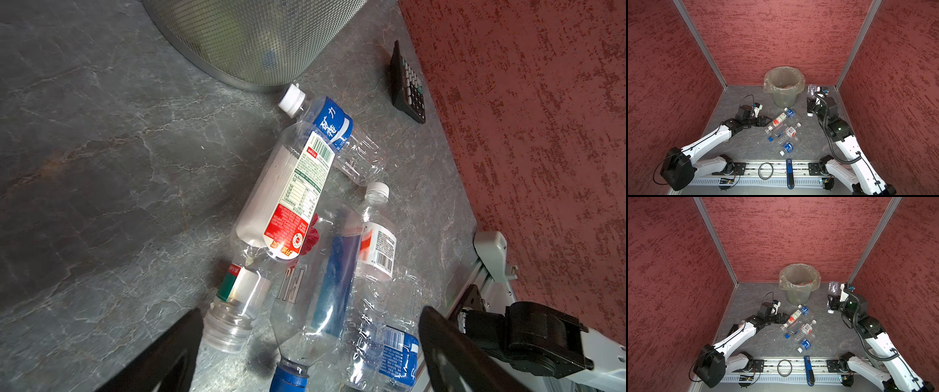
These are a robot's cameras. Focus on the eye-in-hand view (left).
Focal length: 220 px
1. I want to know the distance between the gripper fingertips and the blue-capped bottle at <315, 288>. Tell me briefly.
About 11.5 centimetres straight-line.
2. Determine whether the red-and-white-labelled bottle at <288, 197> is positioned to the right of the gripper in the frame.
nope
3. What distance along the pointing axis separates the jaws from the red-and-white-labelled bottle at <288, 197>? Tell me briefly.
Estimated 11.8 centimetres.
